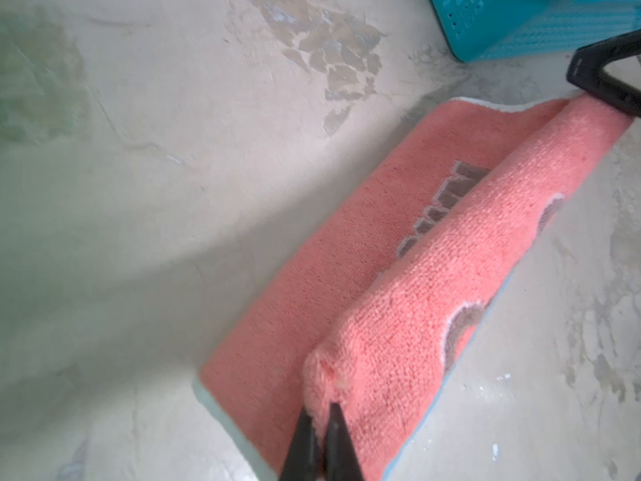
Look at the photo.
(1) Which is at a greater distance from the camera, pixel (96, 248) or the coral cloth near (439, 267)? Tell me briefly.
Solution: Pixel (96, 248) is deeper.
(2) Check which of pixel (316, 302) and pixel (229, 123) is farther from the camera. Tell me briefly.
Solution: pixel (229, 123)
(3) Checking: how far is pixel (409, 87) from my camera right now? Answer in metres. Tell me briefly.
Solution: Maybe 0.254 m.
